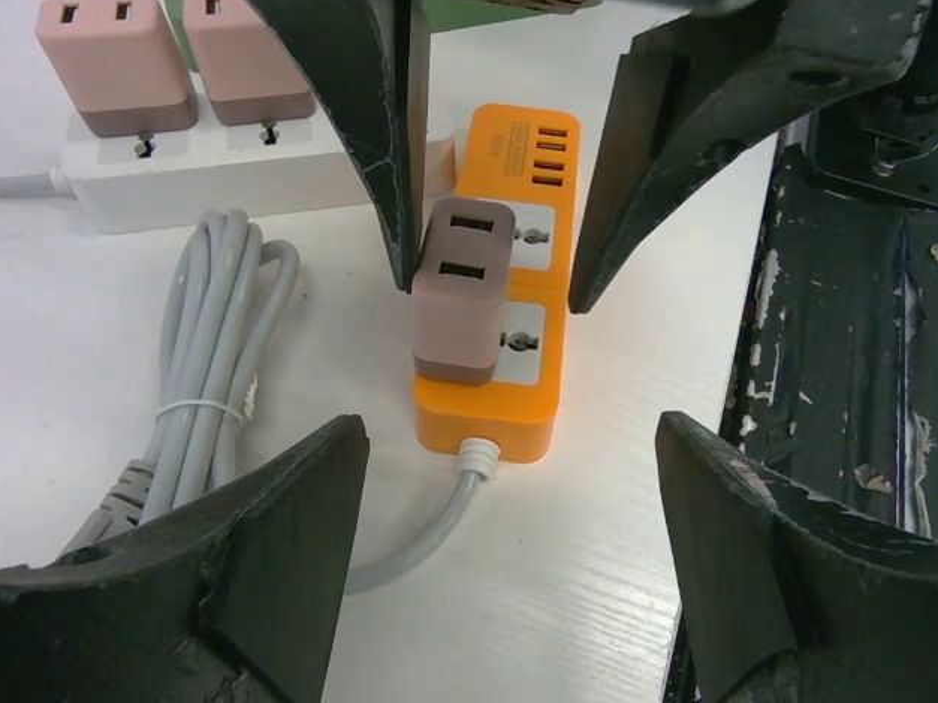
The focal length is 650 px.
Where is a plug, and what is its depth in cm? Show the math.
Pixel: (102, 33)
Opposite edges: (68, 92), (174, 39)
Size in pixels = √((174 - 68)² + (92 - 39)²) = 119 px
Real size ≈ 4.5 cm
Distance = focal length × real size / size in pixels = 650 × 4.5 / 119 = 24.6 cm
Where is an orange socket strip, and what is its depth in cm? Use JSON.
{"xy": [521, 157], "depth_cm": 27.4}
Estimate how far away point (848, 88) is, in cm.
10.0
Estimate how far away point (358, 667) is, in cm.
19.1
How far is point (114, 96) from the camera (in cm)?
24.8
